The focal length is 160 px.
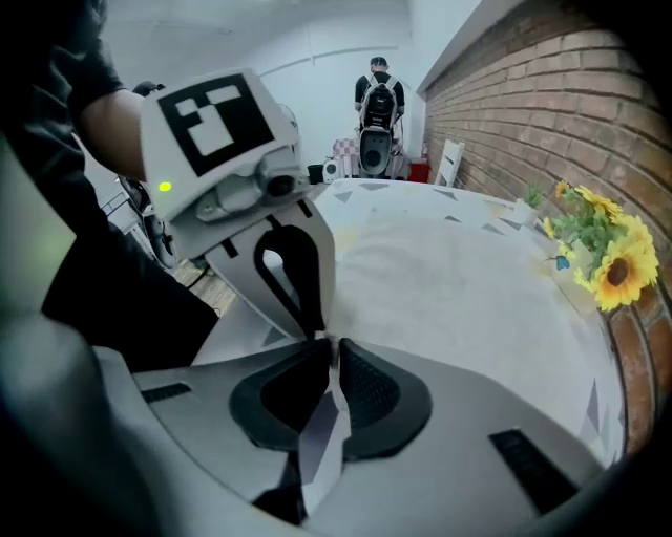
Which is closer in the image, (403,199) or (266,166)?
(266,166)

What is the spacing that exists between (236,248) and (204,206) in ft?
0.13

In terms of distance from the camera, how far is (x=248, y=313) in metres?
0.16

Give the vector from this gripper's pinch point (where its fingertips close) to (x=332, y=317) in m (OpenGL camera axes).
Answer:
(0.002, 0.001, -0.046)

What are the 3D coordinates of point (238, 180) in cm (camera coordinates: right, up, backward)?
(-7.3, 6.2, -9.9)

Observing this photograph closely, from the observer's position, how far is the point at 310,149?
247.1 centimetres

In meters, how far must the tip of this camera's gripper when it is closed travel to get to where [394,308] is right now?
0.08

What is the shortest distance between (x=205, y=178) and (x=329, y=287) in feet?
0.41

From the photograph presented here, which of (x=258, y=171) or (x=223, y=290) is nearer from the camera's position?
(x=258, y=171)

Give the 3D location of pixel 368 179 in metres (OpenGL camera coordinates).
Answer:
(0.092, 0.250, -0.432)

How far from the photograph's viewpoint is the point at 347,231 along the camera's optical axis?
0.25 meters

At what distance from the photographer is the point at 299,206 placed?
0.14m

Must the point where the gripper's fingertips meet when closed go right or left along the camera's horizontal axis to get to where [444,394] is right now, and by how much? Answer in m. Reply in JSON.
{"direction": "right", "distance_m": 0.091}

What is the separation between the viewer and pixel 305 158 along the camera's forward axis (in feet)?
8.59

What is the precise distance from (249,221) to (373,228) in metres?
0.19

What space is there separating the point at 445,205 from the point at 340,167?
2527 millimetres

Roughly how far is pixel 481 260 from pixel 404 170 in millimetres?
2339

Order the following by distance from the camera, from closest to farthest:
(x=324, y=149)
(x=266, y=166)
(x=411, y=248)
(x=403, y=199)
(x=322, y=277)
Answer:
(x=266, y=166) → (x=322, y=277) → (x=411, y=248) → (x=403, y=199) → (x=324, y=149)

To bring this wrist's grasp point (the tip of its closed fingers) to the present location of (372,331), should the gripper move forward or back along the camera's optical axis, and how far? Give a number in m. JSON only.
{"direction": "forward", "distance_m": 0.031}

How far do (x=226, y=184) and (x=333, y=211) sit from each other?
232 mm

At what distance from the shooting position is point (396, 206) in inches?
11.98

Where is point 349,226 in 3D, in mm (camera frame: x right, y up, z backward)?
(21, 66, -266)

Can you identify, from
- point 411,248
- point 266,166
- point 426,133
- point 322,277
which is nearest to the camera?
point 266,166

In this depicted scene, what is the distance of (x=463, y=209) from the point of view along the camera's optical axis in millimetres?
287

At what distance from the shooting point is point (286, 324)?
12.3 cm

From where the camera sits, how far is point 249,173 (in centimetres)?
10.0

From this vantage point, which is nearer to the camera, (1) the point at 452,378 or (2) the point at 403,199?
(1) the point at 452,378
